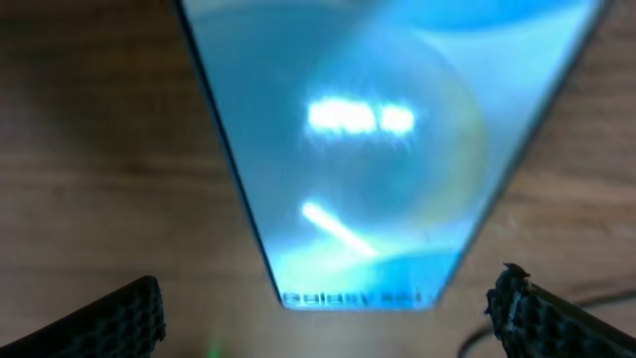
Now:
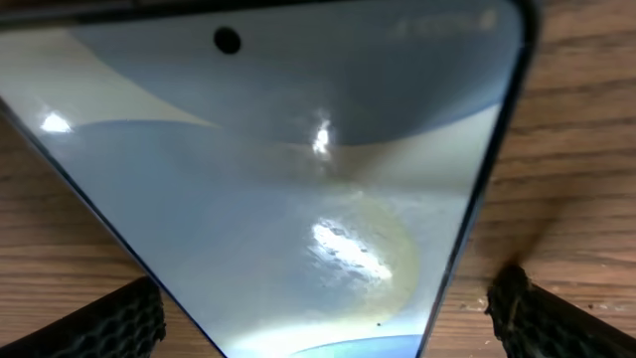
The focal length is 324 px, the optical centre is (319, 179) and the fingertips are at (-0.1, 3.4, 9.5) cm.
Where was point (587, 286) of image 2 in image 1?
[609, 208]
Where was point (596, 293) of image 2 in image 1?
[615, 216]
